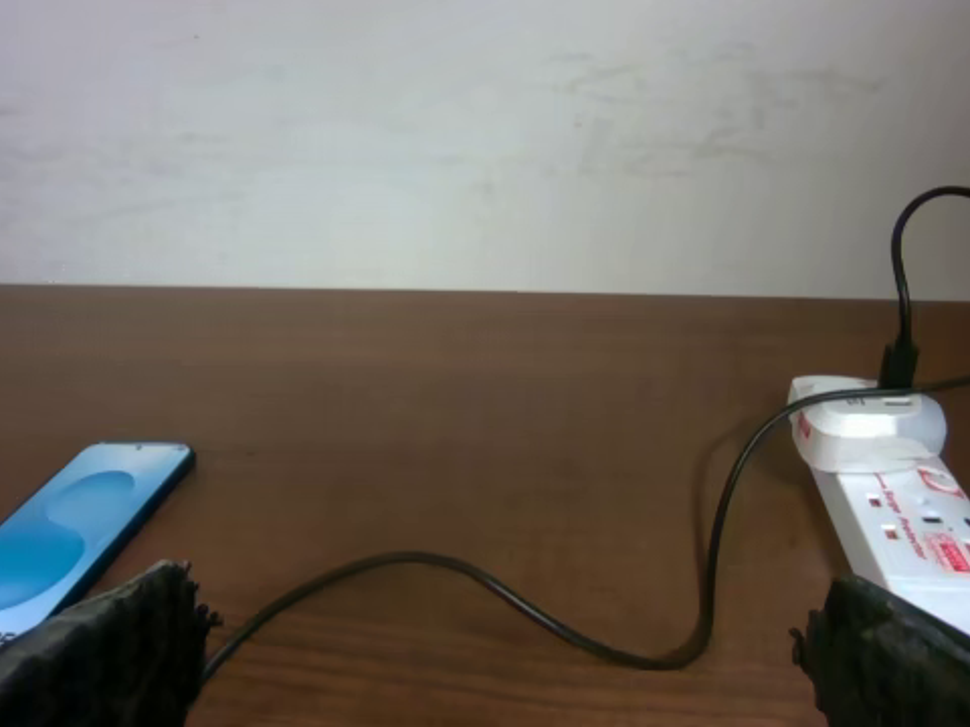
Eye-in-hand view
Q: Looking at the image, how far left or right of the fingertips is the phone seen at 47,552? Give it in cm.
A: 23.8 cm left
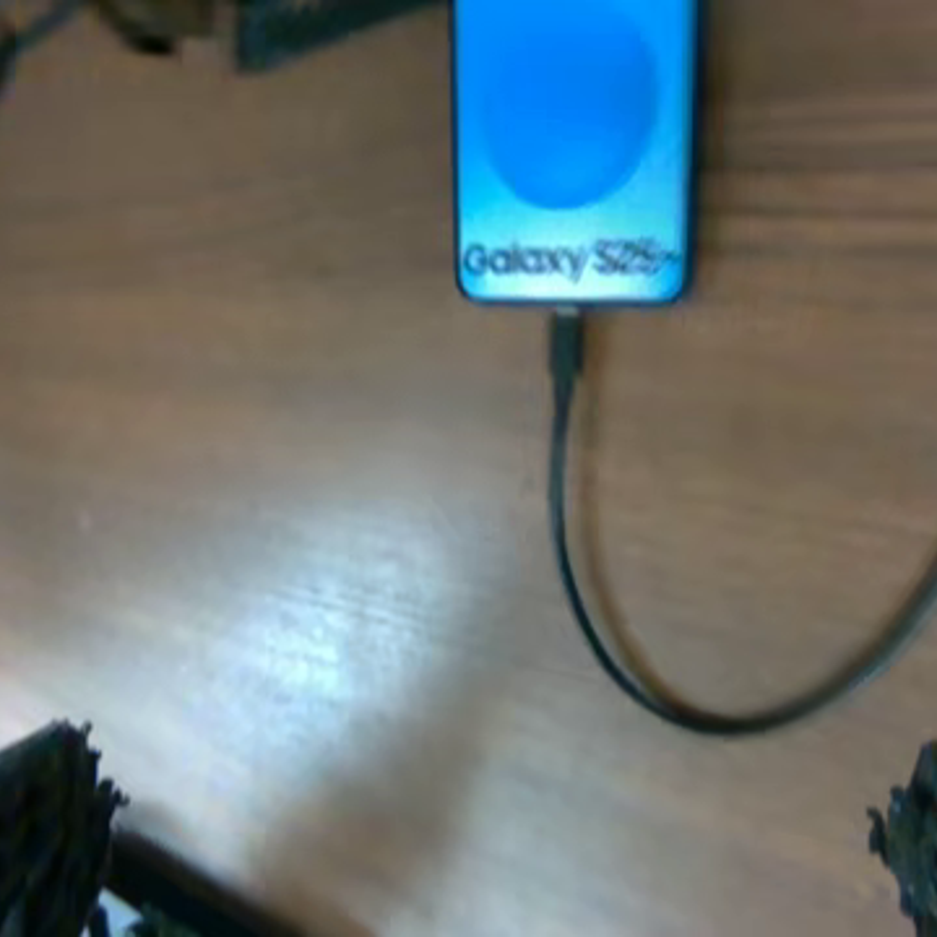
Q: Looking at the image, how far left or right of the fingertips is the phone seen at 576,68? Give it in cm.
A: 1.6 cm right
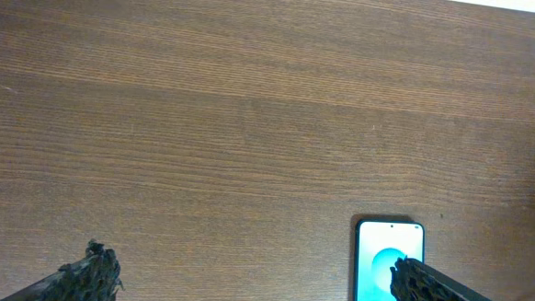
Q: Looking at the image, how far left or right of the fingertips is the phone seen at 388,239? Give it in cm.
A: 13.7 cm right
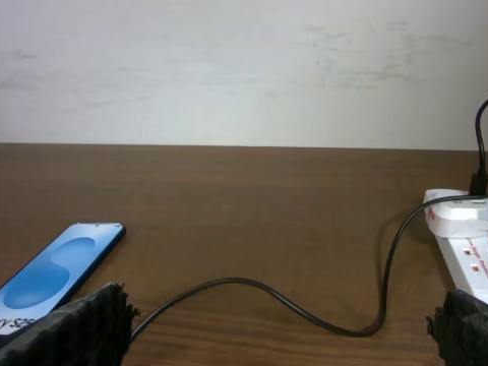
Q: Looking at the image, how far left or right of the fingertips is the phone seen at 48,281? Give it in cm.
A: 23.9 cm left
